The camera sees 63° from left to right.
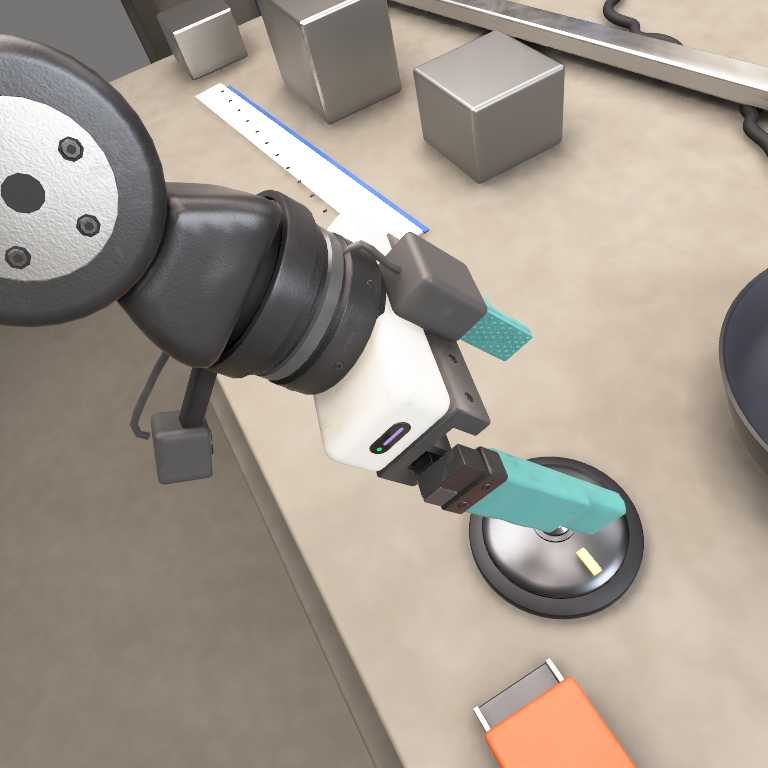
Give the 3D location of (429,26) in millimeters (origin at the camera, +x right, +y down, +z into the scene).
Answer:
(83, -654, 1144)

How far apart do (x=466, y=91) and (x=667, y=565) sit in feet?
1.955

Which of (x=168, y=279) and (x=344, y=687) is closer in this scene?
(x=168, y=279)

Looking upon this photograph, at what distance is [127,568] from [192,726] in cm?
41.1

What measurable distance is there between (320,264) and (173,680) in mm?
1343

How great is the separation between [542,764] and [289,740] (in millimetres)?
935

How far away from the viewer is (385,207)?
84.7 centimetres

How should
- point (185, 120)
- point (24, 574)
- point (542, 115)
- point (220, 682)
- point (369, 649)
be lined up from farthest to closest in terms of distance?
point (24, 574) → point (220, 682) → point (185, 120) → point (542, 115) → point (369, 649)

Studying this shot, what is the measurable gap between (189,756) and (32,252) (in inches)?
52.32

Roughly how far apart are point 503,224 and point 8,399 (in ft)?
5.685

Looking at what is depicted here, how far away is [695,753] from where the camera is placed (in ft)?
1.410

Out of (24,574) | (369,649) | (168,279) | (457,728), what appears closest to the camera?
(168,279)

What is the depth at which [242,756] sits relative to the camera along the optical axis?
3.926 feet

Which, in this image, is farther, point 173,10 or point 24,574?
point 24,574

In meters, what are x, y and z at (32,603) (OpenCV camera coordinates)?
(-0.831, 0.519, 1.478)

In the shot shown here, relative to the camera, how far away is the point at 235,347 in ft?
0.685

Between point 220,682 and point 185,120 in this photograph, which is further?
point 220,682

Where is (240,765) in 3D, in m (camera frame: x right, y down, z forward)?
(-0.273, 0.725, 1.188)

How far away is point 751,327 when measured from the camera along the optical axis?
55.8cm

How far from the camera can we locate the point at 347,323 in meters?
0.222

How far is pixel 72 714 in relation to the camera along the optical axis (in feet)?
4.284

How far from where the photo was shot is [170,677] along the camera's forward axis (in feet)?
4.306

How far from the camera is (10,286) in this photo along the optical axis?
6.38 inches
